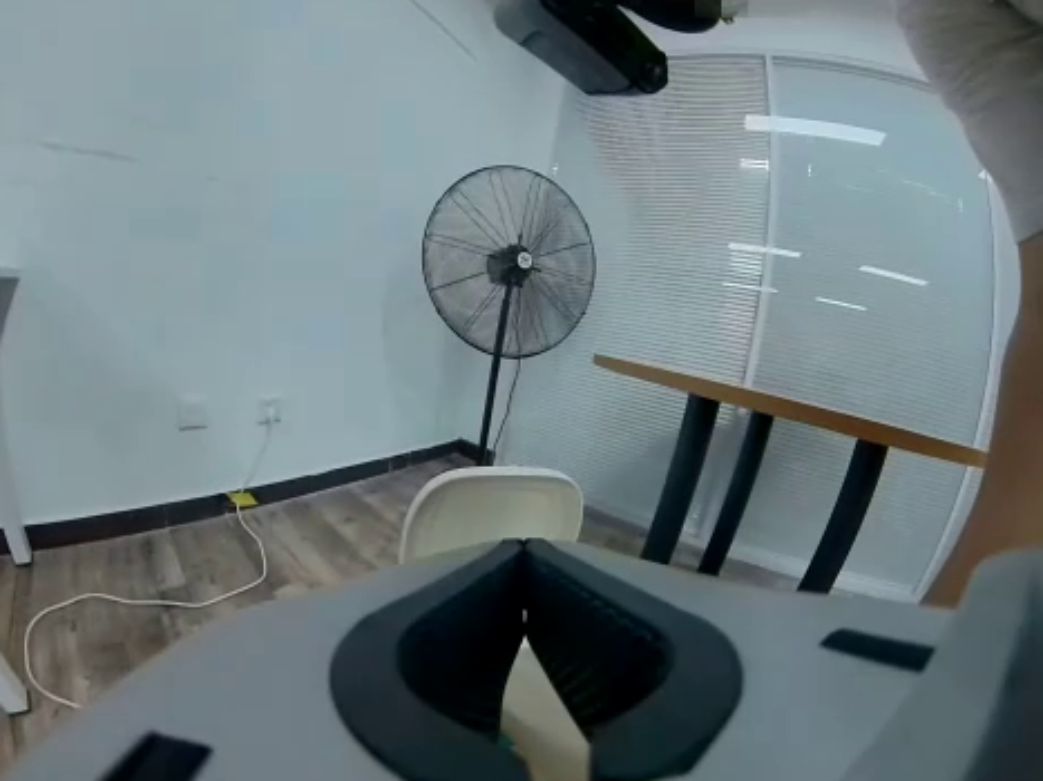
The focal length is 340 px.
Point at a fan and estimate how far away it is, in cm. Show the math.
Position in the image: (510, 264)
Opposite edges: (451, 325), (593, 280)
Size in the image = √((593 − 451)² + (325 − 280)²) = 149 px
Actual size ≈ 62.2 cm
Depth = focal length × actual size ÷ size in the image = 340 × 62.2 ÷ 149 = 141.9 cm
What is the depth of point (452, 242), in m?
1.34
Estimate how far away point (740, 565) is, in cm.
130.0
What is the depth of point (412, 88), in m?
1.18
